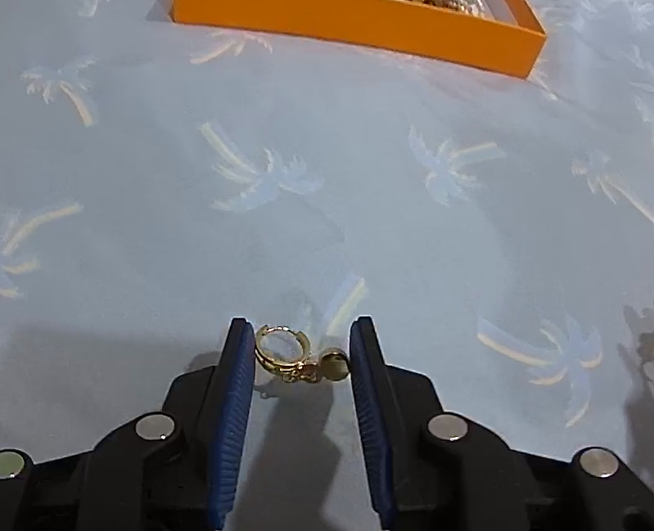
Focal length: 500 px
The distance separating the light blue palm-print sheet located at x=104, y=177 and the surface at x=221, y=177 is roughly 0.043 metres.
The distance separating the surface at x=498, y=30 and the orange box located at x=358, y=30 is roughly 0.077 metres.
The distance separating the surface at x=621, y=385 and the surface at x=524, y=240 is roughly 0.069 metres.
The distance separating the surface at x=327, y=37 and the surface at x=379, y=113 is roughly 0.062 metres.
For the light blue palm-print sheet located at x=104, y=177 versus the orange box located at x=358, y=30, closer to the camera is the light blue palm-print sheet.
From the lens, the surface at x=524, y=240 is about 0.187 metres away.
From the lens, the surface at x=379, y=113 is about 0.216 metres away.
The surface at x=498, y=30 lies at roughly 0.238 metres from the camera.
